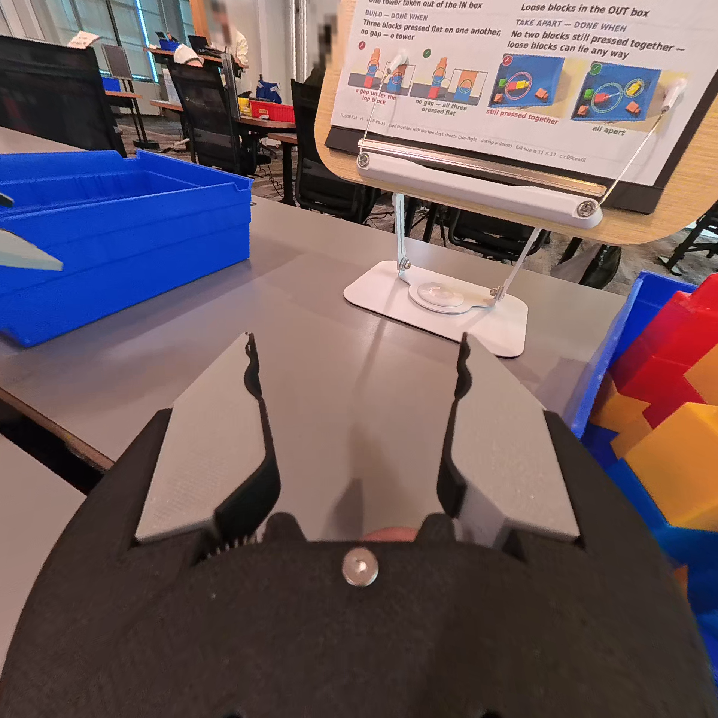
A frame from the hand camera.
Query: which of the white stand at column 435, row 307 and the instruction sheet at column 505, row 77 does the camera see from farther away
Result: white stand
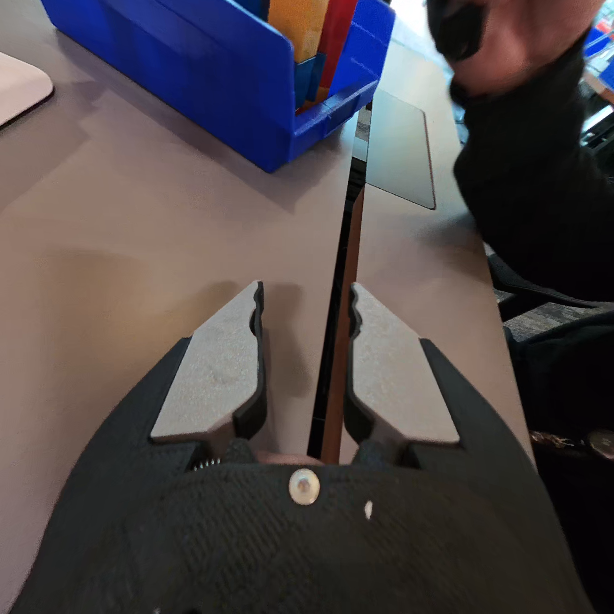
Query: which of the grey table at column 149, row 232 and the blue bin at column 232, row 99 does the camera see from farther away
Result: blue bin
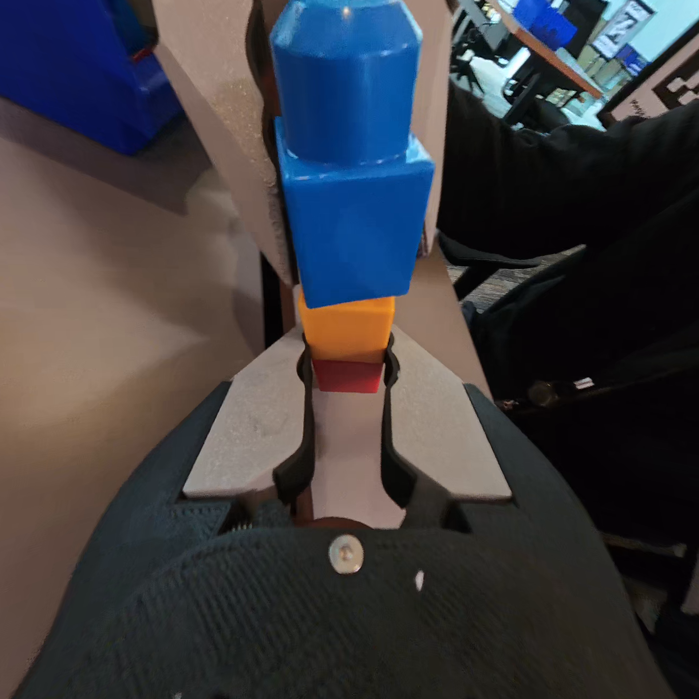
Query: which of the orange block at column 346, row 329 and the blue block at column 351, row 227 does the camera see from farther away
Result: orange block
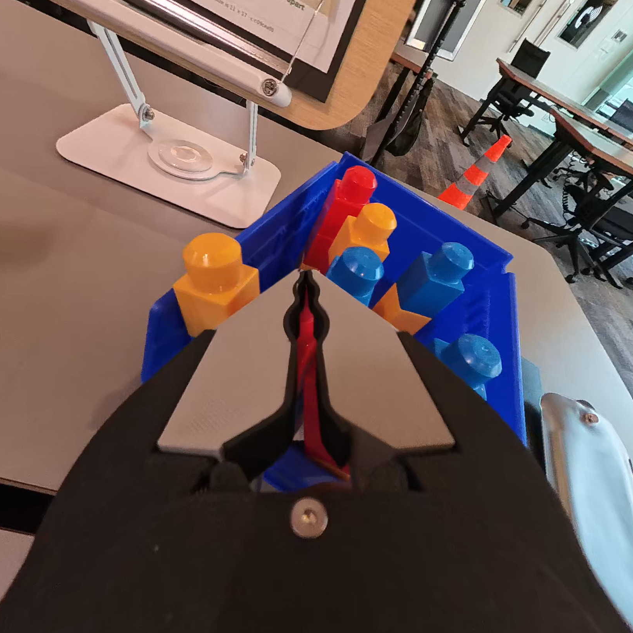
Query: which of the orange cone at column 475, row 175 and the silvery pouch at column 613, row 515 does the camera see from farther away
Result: orange cone
